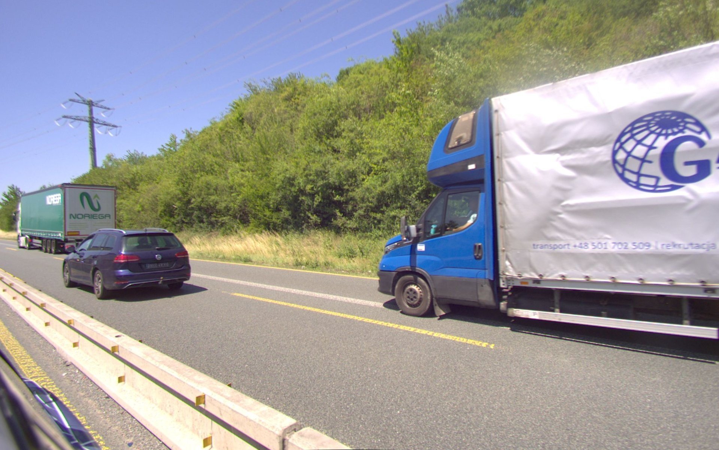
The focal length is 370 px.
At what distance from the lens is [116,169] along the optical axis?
154 feet

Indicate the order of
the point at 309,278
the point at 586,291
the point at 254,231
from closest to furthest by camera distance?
the point at 586,291 → the point at 309,278 → the point at 254,231

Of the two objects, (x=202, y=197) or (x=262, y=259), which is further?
(x=202, y=197)

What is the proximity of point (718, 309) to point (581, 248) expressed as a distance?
1.38m

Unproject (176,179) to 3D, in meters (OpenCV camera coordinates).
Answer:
(-14.35, -3.46, 30.24)

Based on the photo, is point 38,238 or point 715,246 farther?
point 38,238

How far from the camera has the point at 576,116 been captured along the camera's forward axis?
4.41m

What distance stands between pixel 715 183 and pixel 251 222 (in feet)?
69.0

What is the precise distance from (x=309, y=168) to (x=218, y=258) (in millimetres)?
10526

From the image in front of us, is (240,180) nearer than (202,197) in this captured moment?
Yes

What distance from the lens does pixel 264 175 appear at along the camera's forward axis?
1985 centimetres

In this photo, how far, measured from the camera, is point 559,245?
4.66m

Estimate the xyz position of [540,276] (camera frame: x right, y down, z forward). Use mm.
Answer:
(2382, 652, 4760)

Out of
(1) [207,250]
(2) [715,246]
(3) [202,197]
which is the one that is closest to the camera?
(2) [715,246]

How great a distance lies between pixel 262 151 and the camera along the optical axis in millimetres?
19871

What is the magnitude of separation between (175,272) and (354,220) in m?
10.3

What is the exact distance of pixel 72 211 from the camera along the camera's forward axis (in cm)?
1942

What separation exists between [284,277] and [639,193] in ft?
29.6

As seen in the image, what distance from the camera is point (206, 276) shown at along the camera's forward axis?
21.8 feet

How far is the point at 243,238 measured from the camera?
2081 centimetres

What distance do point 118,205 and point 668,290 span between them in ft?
78.2

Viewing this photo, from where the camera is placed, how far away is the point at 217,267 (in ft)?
22.4

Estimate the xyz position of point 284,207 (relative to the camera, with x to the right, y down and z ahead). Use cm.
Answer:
(-356, -81, 1902)
